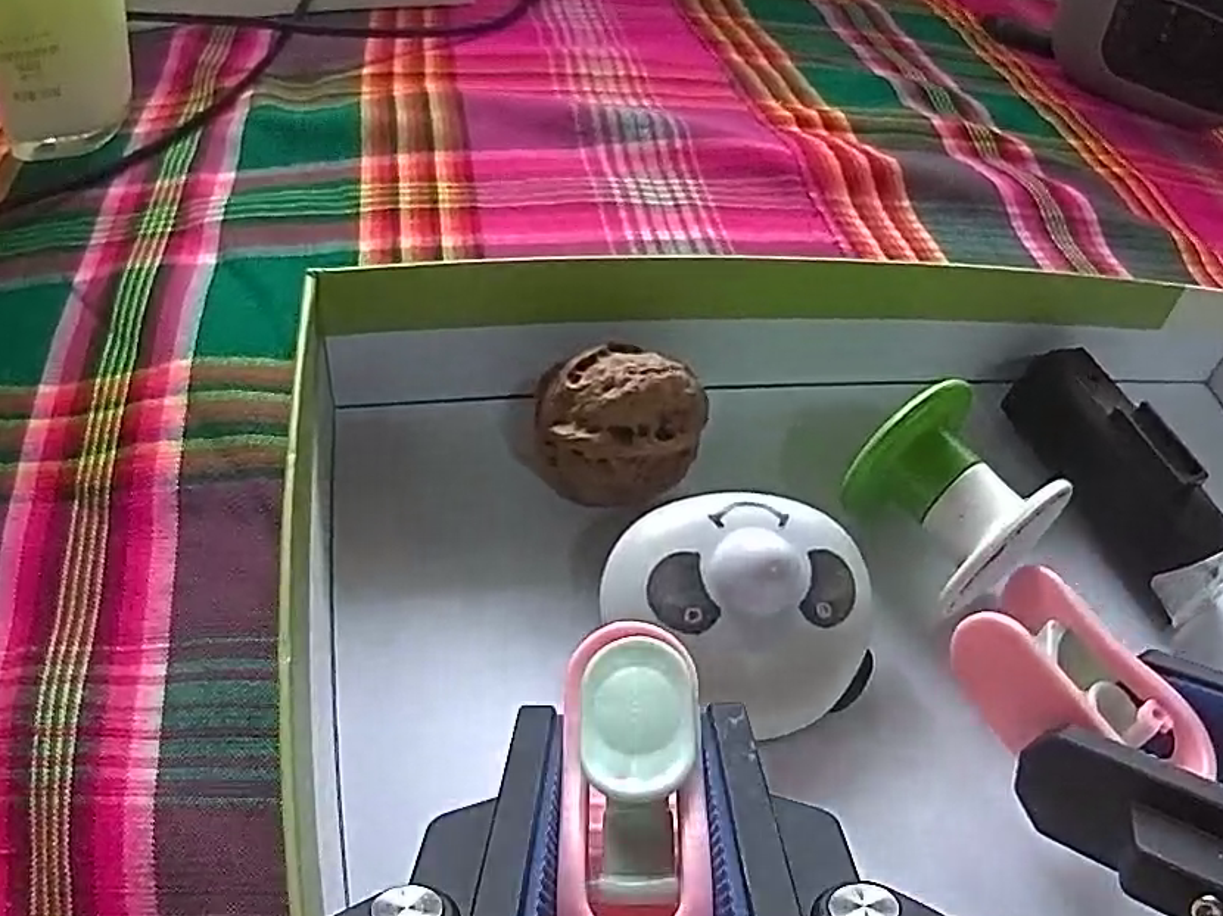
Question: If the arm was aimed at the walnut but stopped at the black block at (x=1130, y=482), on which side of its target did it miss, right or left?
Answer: Right

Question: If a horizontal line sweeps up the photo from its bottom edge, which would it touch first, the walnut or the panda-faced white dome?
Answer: The panda-faced white dome

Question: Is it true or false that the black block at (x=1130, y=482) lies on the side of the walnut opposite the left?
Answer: True

